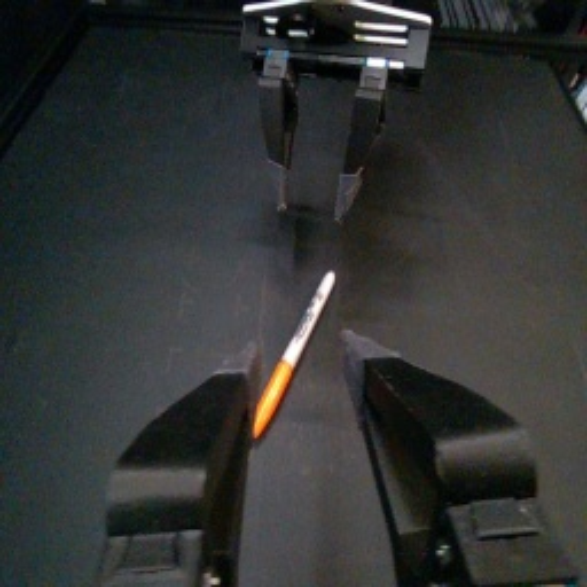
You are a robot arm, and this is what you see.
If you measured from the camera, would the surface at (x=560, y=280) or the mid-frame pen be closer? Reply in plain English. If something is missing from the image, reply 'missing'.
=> The mid-frame pen is in front.
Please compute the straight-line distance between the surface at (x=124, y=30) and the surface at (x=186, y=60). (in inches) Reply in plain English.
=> About 5.1 in apart.
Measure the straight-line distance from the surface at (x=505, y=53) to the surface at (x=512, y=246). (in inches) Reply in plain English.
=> My estimate is 12.3 in.
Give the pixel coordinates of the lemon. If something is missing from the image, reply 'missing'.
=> missing
